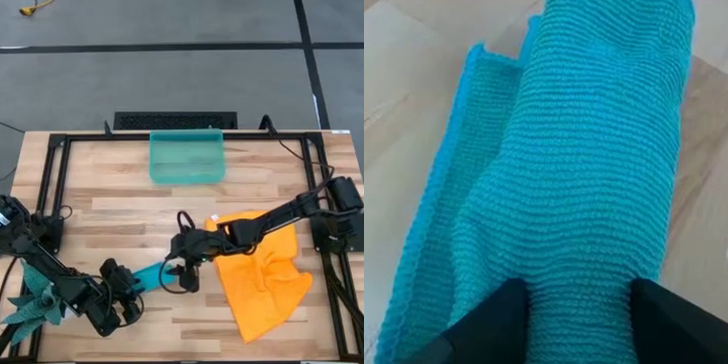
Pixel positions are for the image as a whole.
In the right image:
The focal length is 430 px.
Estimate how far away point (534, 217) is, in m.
0.114
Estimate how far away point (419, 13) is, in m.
0.139
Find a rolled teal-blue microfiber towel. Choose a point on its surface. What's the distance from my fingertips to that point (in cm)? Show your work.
Where the fingertips would meet: at (574, 300), depth ≈ 11.0 cm
Rolled teal-blue microfiber towel: at (571, 182), depth ≈ 11.6 cm
Forward = object depth - fingertip depth = 11.6 - 11.0 = 0.6 cm
Right of the fingertips ≈ 0.0 cm
Down from the fingertips ≈ -3.1 cm
Distance = sqrt(forward^2 + right^2 + down^2) = sqrt(0.6^2 + 0.0^2 + (-3.1)^2) = 3.2 cm
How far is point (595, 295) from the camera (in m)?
0.109
